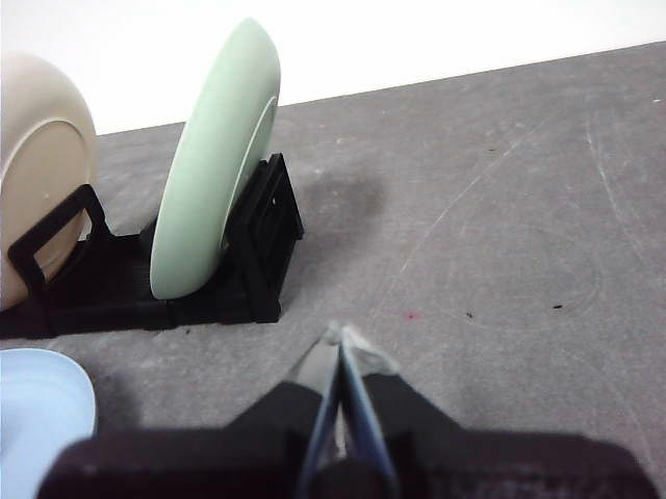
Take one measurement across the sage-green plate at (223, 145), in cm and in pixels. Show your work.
True size ≈ 17.6 cm
Opposite edges: (158, 297), (268, 36)
Apparent size = √((268 − 158)² + (297 − 36)²) = 283 px
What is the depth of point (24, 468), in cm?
26.1
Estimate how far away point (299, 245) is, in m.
0.40
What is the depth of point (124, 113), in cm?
80.1
